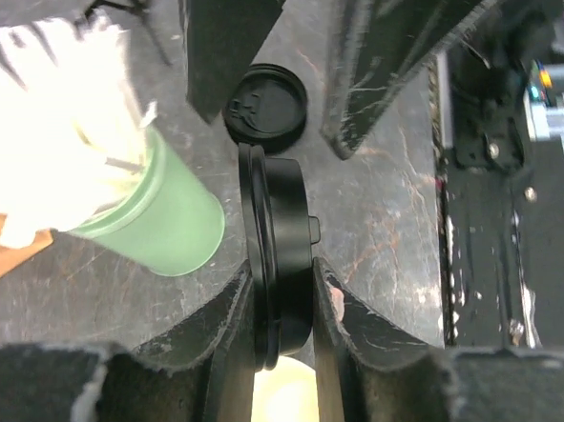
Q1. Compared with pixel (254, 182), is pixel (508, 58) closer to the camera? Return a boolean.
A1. False

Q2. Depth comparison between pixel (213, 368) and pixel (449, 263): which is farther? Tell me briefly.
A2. Farther: pixel (449, 263)

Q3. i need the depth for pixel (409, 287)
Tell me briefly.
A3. Somewhere near 0.379 meters.

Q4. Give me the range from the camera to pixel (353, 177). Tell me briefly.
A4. Approximately 0.433 meters.

